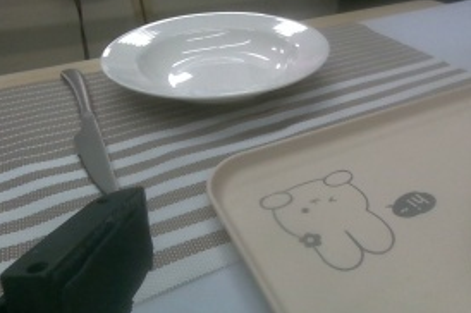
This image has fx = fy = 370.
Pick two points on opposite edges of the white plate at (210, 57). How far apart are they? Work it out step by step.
Physical size ≈ 20.3 cm
Edge pixels: (102, 56), (327, 56)
Size in the image = 327 - 102 = 225 px
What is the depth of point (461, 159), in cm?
26.9
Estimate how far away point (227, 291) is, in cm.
18.6
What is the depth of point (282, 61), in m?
0.372
